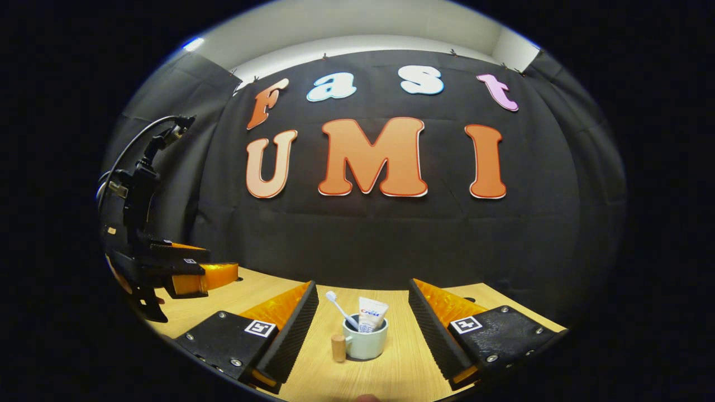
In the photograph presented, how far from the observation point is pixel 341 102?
621 millimetres

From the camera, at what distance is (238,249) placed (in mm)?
732

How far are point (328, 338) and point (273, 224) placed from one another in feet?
1.787

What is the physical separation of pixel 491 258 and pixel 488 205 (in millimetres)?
223

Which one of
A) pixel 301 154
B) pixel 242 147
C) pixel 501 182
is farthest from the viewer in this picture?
pixel 242 147

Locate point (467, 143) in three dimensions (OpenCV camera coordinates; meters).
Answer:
(0.378, -0.252, 0.509)

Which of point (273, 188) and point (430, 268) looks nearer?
point (430, 268)

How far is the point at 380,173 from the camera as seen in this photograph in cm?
56.9

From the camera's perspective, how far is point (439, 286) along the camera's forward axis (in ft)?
1.786

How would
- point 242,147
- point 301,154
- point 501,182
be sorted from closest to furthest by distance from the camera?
point 501,182, point 301,154, point 242,147

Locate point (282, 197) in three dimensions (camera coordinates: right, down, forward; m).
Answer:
(-0.309, -0.041, 0.668)

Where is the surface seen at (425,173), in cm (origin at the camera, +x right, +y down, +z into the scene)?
(21.1, -12.0, 53.8)

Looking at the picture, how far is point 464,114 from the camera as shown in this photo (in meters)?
0.510

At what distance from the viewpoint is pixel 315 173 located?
627mm

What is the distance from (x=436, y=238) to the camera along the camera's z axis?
54.1 centimetres

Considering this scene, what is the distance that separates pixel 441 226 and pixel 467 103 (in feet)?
1.875

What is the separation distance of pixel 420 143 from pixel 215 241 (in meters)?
1.118

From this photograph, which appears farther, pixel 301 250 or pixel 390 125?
pixel 301 250

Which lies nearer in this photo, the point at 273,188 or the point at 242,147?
the point at 273,188

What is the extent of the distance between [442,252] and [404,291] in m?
0.209

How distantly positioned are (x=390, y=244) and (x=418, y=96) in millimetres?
644

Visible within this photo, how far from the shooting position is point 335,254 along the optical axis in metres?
0.618

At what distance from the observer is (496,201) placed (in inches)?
19.28
